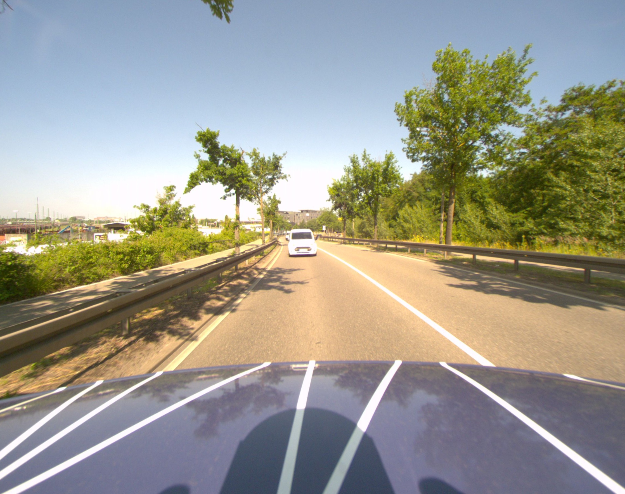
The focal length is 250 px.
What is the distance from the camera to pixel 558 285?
688 cm

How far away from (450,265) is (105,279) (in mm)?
12784

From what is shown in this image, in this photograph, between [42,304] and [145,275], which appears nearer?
[42,304]

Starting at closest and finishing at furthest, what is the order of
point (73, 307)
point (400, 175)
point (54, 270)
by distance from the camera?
point (73, 307) < point (54, 270) < point (400, 175)

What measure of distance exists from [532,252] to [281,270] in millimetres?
15157

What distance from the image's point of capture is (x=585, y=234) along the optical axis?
1409cm

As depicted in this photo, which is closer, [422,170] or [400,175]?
[422,170]

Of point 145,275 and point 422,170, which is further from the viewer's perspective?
point 422,170

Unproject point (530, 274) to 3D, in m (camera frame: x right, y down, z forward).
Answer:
(7.33, 0.91, 8.59)

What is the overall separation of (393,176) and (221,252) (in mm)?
16751

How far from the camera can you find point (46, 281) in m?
6.34

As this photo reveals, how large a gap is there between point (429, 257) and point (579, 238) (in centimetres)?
746

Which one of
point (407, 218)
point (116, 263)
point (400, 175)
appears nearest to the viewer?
point (116, 263)

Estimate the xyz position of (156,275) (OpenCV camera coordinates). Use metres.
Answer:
(-5.91, 1.05, 9.72)

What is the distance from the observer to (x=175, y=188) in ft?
60.0

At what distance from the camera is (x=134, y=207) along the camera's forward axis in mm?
17151

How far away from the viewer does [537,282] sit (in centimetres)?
723

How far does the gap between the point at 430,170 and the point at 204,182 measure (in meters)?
10.8

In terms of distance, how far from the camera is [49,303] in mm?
5841

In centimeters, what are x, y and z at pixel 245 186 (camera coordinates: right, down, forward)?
(-312, -285, 1179)

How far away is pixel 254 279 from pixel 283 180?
17123mm

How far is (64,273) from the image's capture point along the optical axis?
677 centimetres

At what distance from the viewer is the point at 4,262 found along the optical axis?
5.32 m
